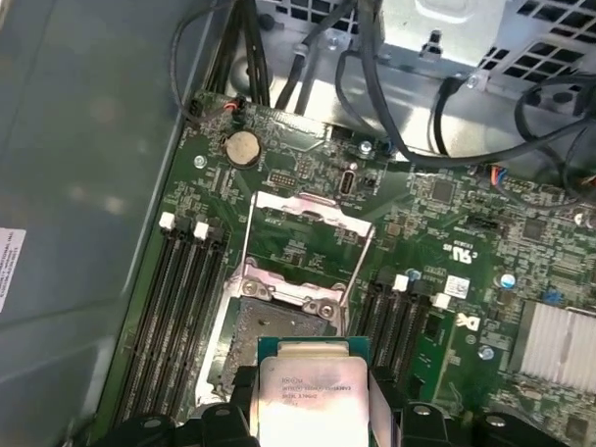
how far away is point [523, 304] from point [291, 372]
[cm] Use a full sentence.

A straight line from point [291, 372] to point [523, 304] would be 15.6 centimetres long.

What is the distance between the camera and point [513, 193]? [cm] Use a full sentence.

Point [513, 193] lies at roughly 23.5 centimetres from the camera.

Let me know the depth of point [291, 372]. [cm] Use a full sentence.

From where the picture was taken, point [291, 372] is about 15.2 centimetres away.

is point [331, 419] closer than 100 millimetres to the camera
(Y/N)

N

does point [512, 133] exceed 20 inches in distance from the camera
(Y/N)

N

